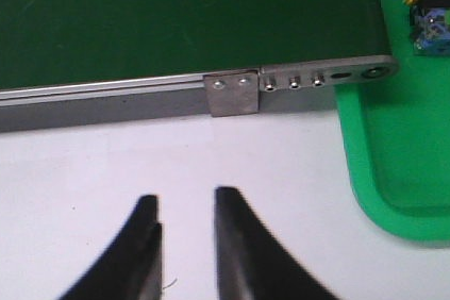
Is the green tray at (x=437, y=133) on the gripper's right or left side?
Right.
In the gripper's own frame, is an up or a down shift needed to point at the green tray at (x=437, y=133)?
Down.
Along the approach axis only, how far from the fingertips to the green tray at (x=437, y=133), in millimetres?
Roughly 216 millimetres.
